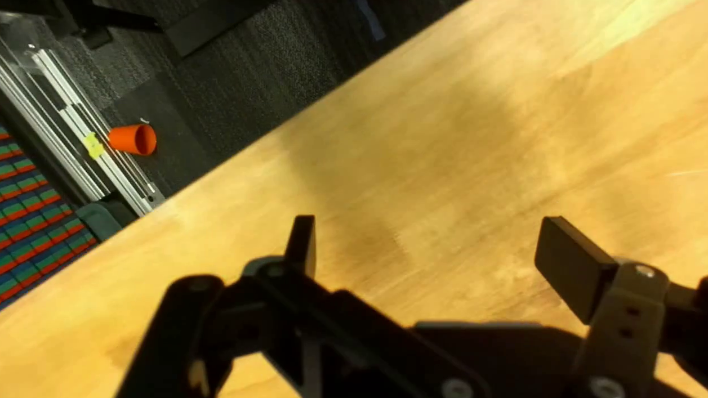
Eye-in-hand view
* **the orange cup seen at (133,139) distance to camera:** 112 centimeters
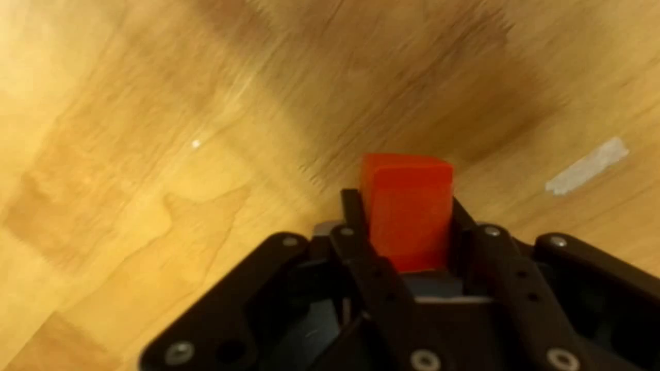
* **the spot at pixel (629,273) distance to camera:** 10 centimeters
